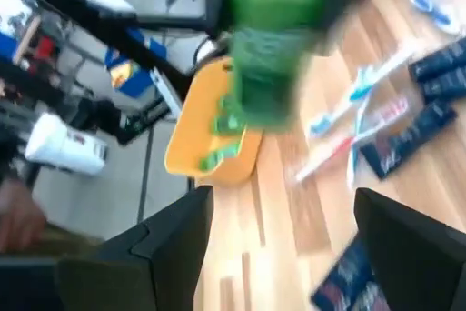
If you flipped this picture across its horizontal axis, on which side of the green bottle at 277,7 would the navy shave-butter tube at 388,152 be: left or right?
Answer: Right.
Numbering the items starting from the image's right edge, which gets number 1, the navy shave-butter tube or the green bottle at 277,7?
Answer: The navy shave-butter tube.
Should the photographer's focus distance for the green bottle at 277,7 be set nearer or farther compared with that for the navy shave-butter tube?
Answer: Nearer.
